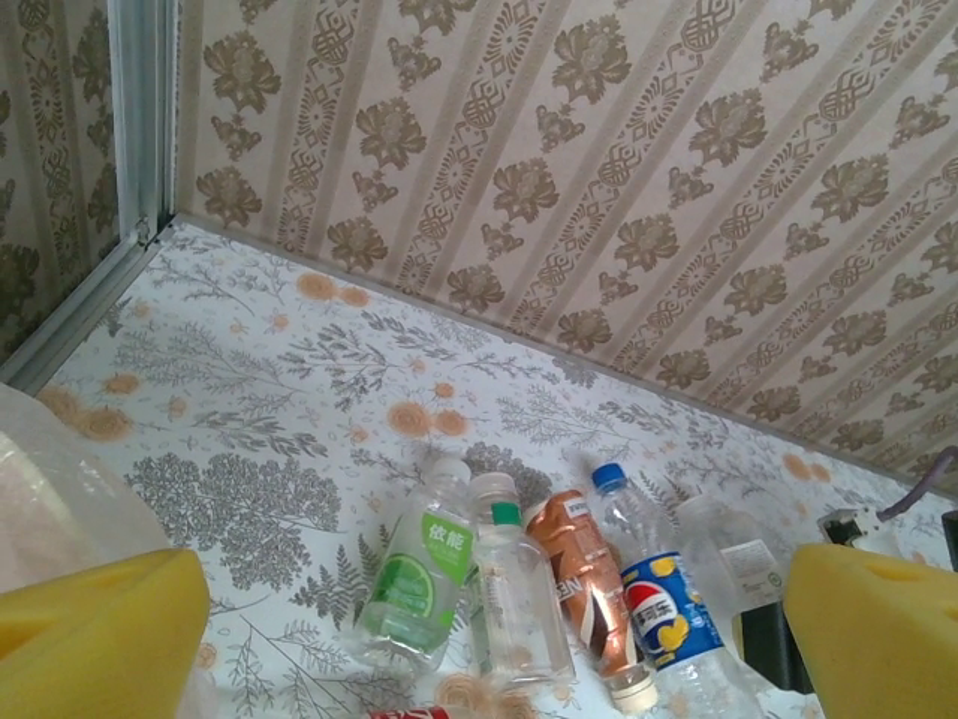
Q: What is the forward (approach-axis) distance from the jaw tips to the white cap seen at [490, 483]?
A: 31.5 cm
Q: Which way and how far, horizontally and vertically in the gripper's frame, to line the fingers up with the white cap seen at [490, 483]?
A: right by 0.2 cm, down by 22.6 cm
